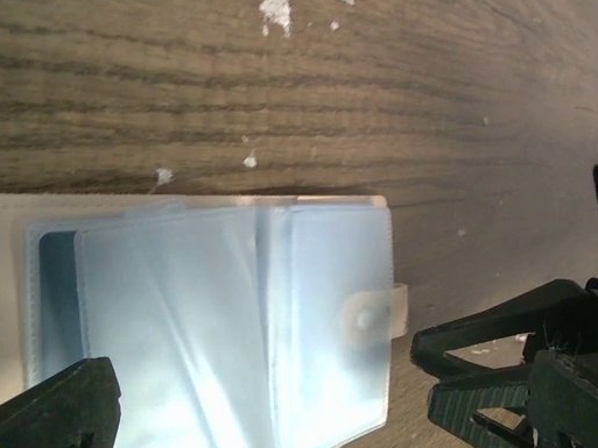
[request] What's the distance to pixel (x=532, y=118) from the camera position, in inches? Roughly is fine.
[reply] 14
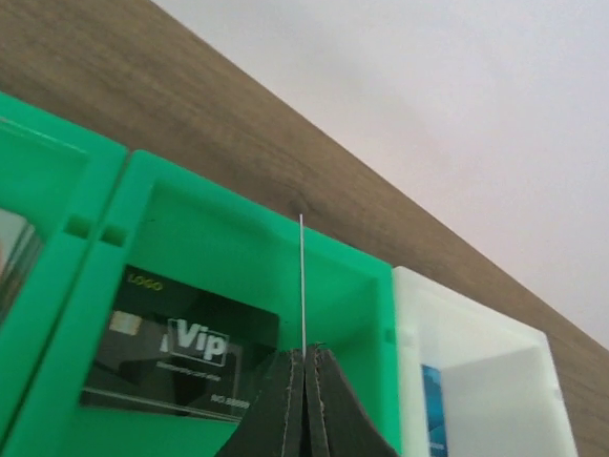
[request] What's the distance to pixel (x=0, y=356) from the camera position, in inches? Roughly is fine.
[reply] 4
